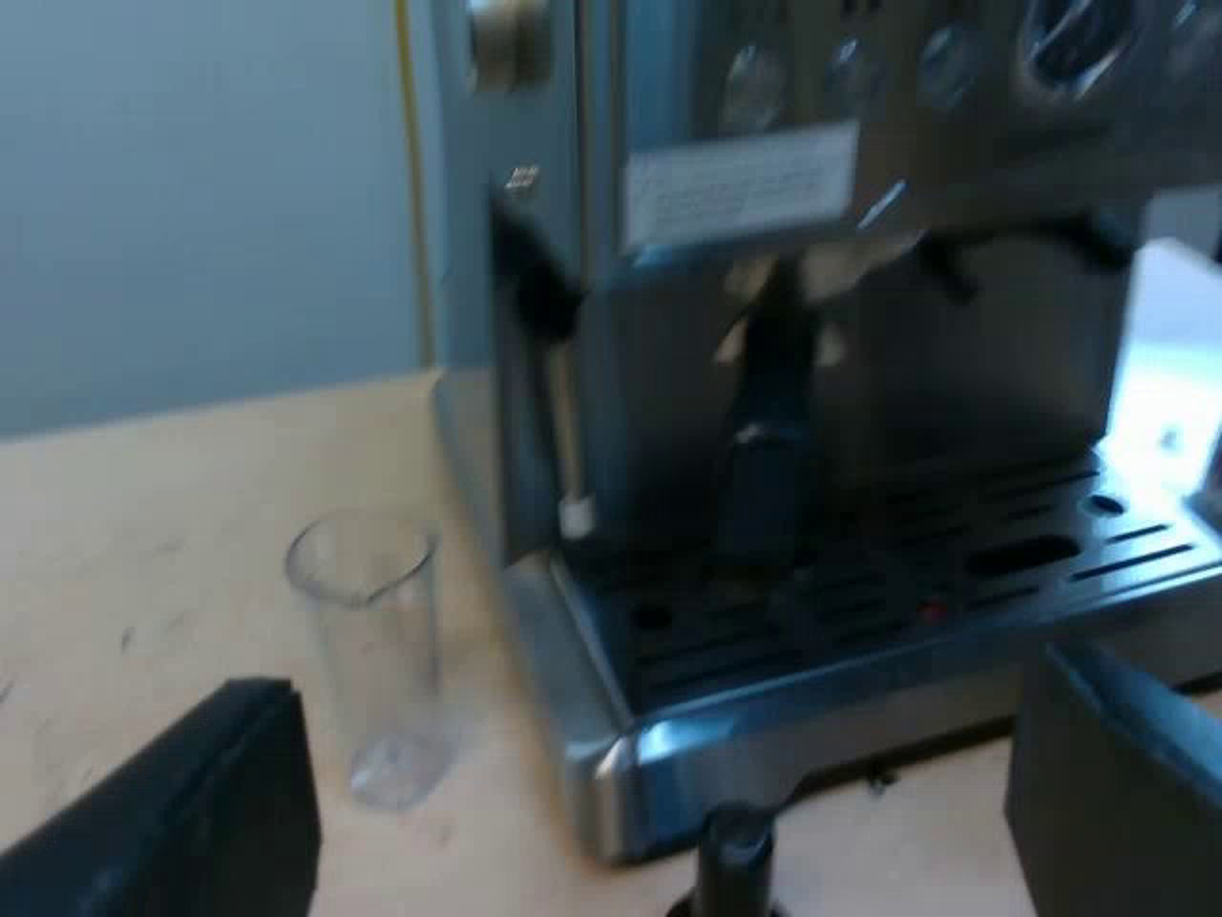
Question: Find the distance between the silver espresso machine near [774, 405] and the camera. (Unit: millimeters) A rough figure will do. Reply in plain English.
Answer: About 328 mm from the camera.

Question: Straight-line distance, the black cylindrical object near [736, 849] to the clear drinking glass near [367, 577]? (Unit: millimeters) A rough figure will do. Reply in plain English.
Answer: Roughly 170 mm.

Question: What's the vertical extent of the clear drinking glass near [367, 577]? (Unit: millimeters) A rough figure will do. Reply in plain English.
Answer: I'd say 113 mm.

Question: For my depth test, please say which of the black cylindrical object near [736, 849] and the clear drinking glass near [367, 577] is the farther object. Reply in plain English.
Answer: That would be the clear drinking glass.

